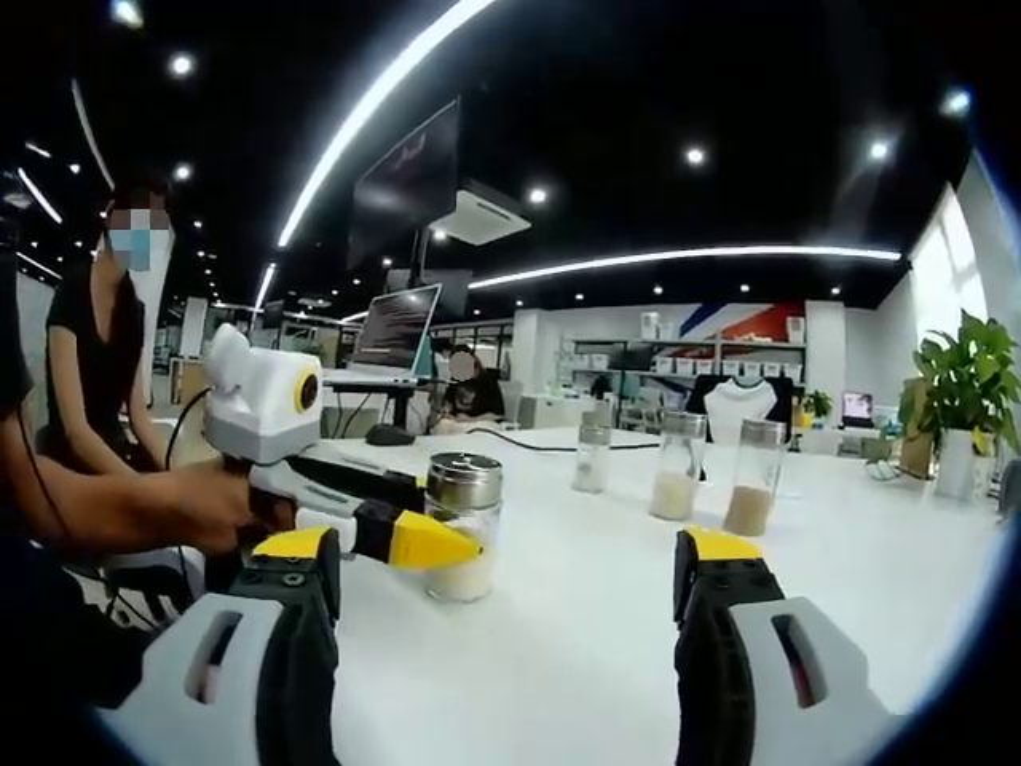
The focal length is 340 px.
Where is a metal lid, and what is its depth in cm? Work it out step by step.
Position in the image: (466, 479)
Endpoints: (428, 481), (501, 481)
Size in the image = 501 - 428 = 73 px
Actual size ~ 4.0 cm
Distance from the camera = focal length * actual size / size in the image = 340 * 4.0 / 73 = 18.6 cm
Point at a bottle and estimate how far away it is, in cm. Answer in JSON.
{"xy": [681, 447], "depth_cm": 32.4}
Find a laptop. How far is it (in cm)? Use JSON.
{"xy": [394, 331], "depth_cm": 85.0}
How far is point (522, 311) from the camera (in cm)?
595.8
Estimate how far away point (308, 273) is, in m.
5.217
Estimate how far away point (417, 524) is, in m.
0.153
